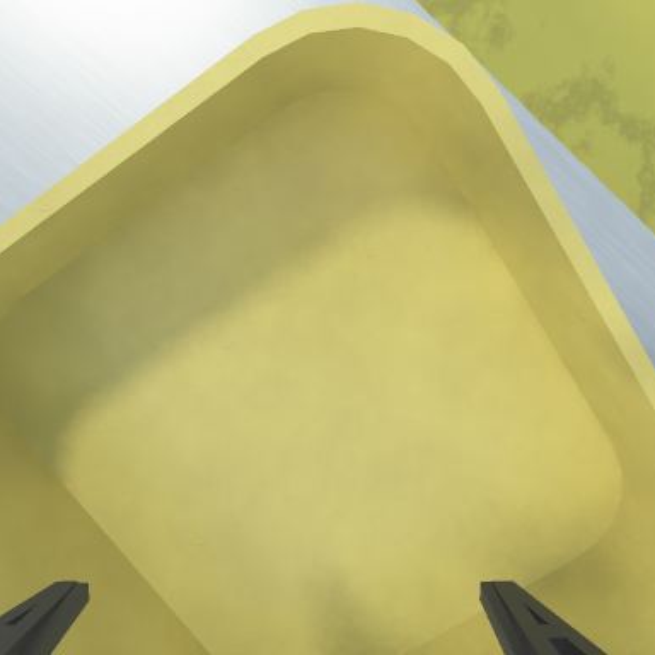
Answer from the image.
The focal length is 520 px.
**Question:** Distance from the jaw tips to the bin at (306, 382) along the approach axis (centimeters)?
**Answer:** 11.4

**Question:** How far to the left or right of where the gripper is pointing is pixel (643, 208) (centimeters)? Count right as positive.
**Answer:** 13.7

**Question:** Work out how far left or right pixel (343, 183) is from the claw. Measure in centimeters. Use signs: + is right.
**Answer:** 1.5

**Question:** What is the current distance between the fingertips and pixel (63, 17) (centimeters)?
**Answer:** 21.0

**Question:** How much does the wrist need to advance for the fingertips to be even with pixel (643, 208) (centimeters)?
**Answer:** 11.2

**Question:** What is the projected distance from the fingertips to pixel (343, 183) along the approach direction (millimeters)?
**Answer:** 106

